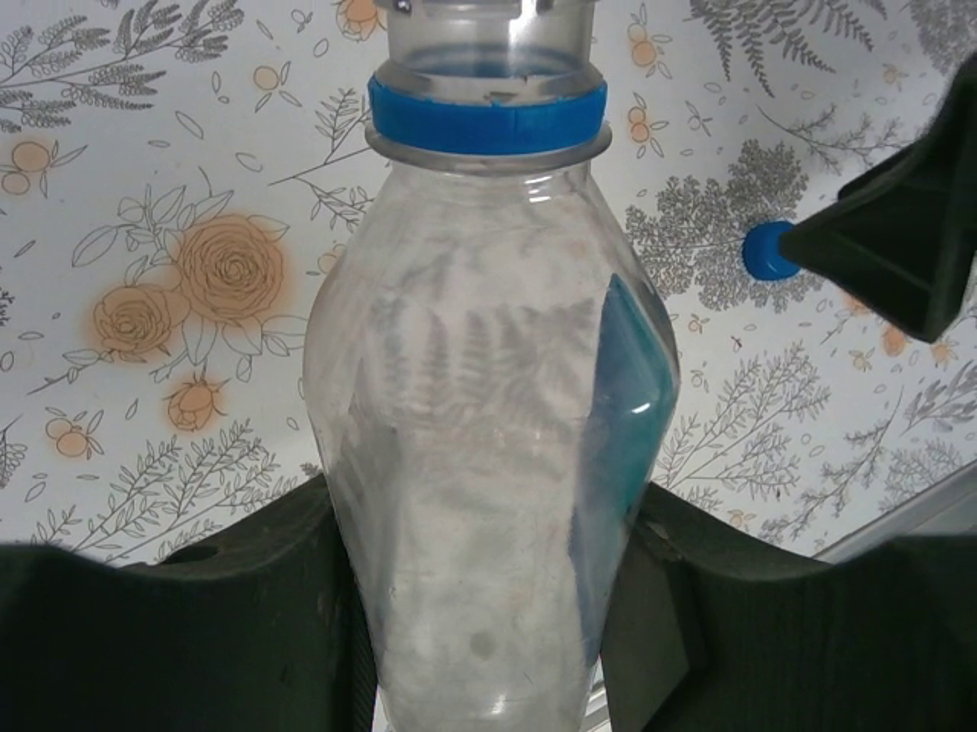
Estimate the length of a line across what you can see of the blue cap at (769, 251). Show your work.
Actual size ≈ 3.0 cm
Edges: (765, 222), (773, 280)
Size in pixels = √((773 − 765)² + (280 − 222)²) = 59 px
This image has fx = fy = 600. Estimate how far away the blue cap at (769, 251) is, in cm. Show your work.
Depth = focal length × actual size / size in pixels = 600 × 3.0 / 59 = 30.5 cm
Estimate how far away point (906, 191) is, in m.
0.209
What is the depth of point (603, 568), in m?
0.094
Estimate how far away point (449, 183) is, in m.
0.070
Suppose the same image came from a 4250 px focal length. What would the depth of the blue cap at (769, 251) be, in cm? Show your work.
Depth = focal length × actual size / size in pixels = 4250 × 3.0 / 59 = 216.1 cm
